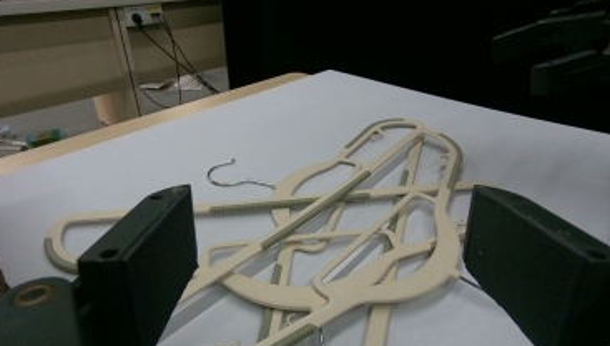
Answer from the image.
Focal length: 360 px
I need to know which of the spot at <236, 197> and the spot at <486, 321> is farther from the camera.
The spot at <236, 197>.
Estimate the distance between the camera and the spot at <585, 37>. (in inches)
12.1 inches.
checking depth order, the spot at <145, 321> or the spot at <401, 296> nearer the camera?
The spot at <145, 321>.
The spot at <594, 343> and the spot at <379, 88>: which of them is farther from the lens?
The spot at <379, 88>.
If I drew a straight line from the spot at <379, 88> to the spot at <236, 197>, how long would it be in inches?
15.0 inches.
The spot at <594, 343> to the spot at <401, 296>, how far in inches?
7.5 inches.
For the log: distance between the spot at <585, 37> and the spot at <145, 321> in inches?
15.2 inches.
